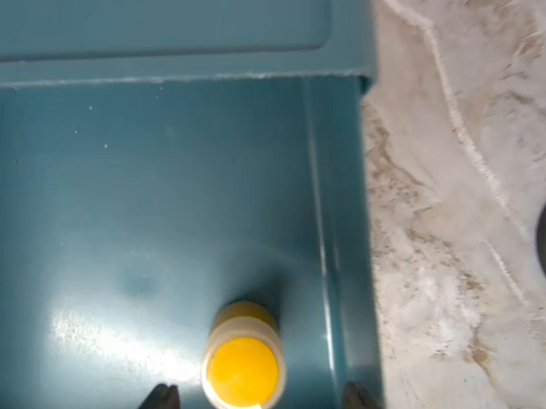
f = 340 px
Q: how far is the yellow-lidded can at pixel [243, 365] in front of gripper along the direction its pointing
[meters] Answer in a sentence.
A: Along the gripper's pointing direction, the yellow-lidded can at pixel [243, 365] lies ahead of the fingertips by 0.028m.
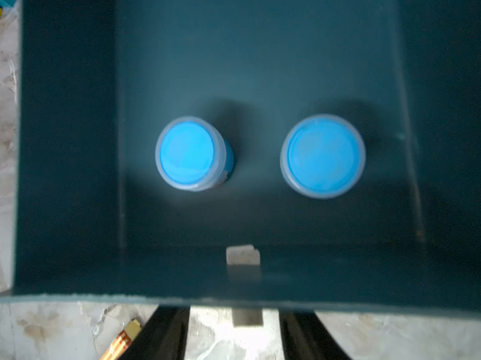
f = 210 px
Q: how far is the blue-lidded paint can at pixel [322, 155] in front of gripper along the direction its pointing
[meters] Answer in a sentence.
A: Along the gripper's pointing direction, the blue-lidded paint can at pixel [322, 155] lies ahead of the fingertips by 0.018m.
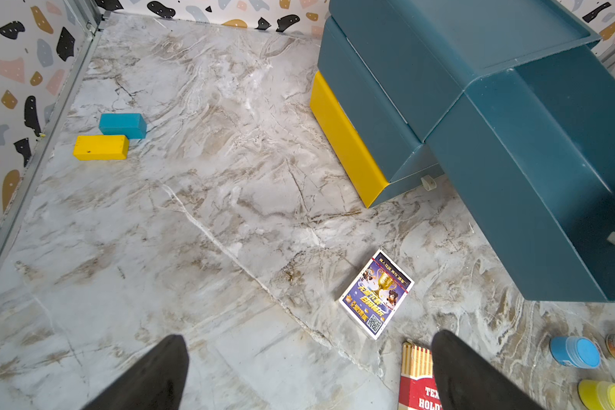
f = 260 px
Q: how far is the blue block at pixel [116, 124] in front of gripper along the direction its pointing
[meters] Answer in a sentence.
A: Along the gripper's pointing direction, the blue block at pixel [116, 124] lies ahead of the fingertips by 0.297m.
